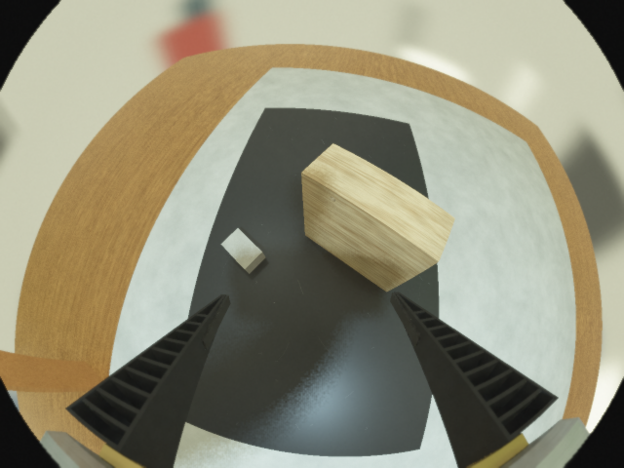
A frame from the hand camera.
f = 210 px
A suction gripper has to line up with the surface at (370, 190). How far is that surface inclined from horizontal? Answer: Roughly 0 degrees
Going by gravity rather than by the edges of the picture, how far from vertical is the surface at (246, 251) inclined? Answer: Roughly 90 degrees
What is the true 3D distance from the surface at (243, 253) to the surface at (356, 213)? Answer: Roughly 6.4in
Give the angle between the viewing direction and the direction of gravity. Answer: Roughly 25 degrees
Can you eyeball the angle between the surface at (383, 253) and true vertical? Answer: Roughly 0 degrees
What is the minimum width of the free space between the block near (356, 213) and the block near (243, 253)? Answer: Roughly 2.5in
